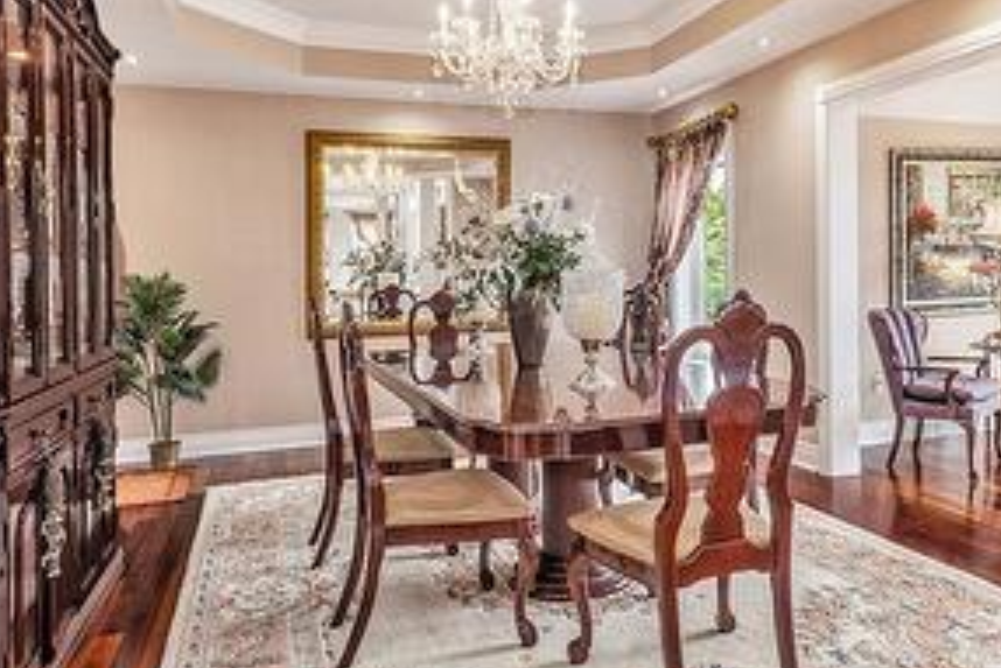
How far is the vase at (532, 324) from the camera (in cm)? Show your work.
Edge pixels: (529, 288), (529, 369)
Physical span ≈ 32.6 cm
Span in pixels = 369 - 288 = 81 px
Focal length ≈ 850 px
Depth = focal length · physical span / span in pixels = 850 · 32.6 / 81 = 342.1 cm
